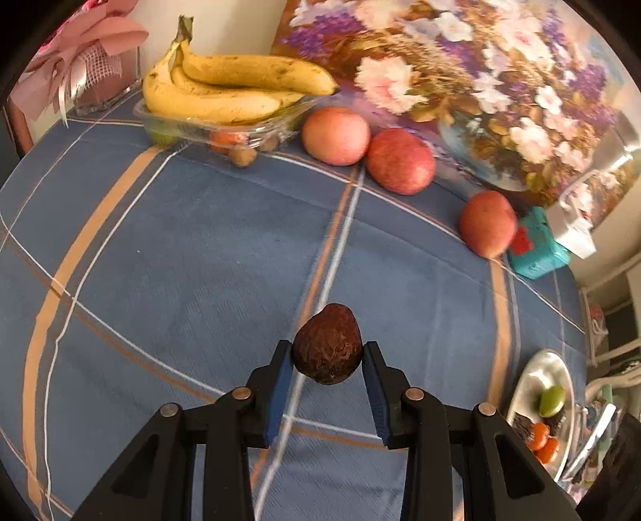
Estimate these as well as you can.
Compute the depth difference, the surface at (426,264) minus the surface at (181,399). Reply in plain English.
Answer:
The depth offset of the surface at (426,264) relative to the surface at (181,399) is 91mm.
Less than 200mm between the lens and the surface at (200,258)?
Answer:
Yes
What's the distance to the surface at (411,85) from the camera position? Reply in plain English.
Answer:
The surface at (411,85) is at a depth of 198mm.
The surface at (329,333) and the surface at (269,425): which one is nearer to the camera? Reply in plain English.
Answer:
In this photo, of the surface at (329,333) and the surface at (269,425), the one closer to the camera is the surface at (269,425).
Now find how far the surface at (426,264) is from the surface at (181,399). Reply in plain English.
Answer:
The actual distance between the surface at (181,399) and the surface at (426,264) is close to 229mm.
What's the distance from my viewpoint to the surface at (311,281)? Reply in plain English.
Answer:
The distance from the camera to the surface at (311,281) comes out to 183mm.
